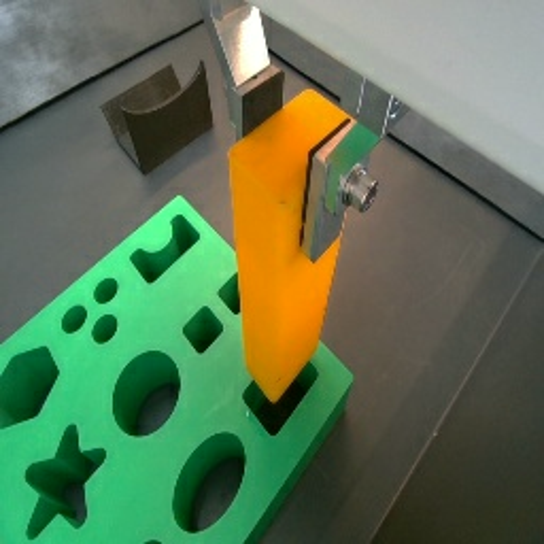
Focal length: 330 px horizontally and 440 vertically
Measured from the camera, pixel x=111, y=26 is 578 mm away.
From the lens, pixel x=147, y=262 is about 334 mm away.
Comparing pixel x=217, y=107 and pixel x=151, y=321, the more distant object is pixel x=217, y=107.
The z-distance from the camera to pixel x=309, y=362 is 265 mm.
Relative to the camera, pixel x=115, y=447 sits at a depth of 240 mm.
